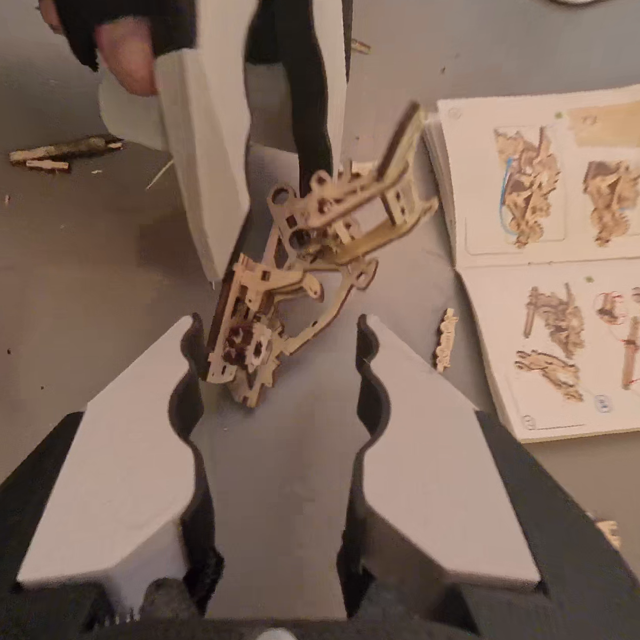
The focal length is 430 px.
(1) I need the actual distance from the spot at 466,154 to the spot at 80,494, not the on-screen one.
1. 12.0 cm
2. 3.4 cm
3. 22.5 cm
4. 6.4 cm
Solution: 3. 22.5 cm
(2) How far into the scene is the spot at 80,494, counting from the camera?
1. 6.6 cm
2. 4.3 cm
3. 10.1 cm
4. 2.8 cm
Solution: 1. 6.6 cm
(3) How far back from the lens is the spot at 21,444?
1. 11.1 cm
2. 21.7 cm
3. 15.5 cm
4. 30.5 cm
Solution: 3. 15.5 cm
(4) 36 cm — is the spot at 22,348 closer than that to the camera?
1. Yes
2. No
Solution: 1. Yes
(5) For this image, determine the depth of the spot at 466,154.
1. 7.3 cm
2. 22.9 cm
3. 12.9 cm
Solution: 2. 22.9 cm
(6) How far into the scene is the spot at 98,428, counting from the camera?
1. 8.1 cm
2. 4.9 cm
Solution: 1. 8.1 cm
